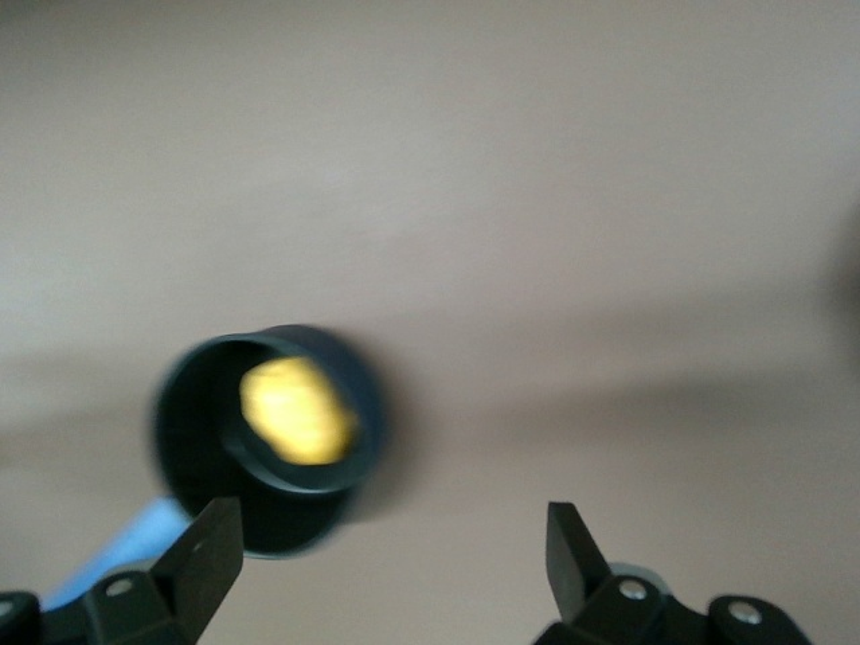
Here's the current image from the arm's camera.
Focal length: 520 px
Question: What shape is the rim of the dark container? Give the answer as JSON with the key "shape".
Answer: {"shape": "round"}

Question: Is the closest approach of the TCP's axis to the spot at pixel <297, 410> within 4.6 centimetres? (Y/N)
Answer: N

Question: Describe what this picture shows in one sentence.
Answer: A blurry view past two black gripper fingers shows a dark round container with a yellow object inside and a blue handle-like piece beside it, on a plain pale surface.

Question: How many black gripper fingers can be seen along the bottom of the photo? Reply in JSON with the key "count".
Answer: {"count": 2}

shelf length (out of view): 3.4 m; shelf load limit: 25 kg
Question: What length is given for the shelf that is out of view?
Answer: 3.4 m

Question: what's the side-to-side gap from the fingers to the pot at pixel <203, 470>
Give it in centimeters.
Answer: left 17.9 centimetres

